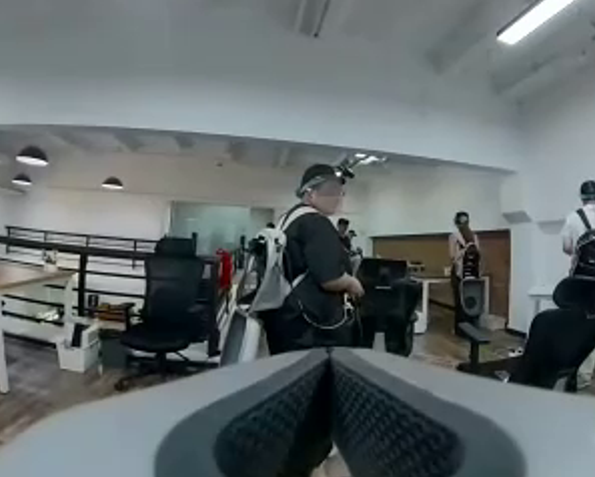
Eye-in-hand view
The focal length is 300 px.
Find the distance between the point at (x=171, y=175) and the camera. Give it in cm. 510.4
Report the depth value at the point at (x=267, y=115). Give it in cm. 285.1
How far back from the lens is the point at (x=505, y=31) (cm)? 174.7
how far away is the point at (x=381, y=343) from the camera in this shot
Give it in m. 2.088
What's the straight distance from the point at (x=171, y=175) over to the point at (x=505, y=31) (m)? 5.175
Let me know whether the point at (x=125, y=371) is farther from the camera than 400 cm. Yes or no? No.
